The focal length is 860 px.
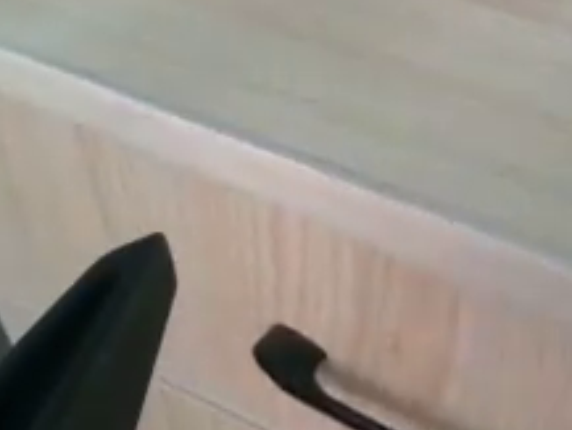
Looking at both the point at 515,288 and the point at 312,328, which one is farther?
the point at 312,328

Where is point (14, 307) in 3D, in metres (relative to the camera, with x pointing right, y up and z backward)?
(-0.116, -0.042, -0.408)

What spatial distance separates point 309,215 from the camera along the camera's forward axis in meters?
0.254

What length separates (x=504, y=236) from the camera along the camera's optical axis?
234 mm

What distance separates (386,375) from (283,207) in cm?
7.0

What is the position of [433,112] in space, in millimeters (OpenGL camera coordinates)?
(47, 32, -273)

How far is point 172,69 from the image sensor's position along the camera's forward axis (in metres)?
0.291

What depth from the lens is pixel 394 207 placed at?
243 millimetres

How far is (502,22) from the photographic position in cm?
31.0

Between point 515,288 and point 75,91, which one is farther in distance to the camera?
point 75,91

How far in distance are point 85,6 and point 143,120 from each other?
0.204 ft

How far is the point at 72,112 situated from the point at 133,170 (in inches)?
0.97

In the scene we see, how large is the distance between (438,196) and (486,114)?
1.70 inches

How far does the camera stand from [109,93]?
284 millimetres

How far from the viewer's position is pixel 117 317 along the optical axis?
10.8 centimetres

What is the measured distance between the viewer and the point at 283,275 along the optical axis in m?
0.278

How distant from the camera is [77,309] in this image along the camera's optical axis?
10.8 cm

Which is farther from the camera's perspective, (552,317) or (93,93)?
(93,93)

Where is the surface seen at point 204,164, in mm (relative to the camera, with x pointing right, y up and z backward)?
(-22, 14, -265)

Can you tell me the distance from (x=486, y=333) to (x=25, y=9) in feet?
0.618

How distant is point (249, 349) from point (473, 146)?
0.115 m
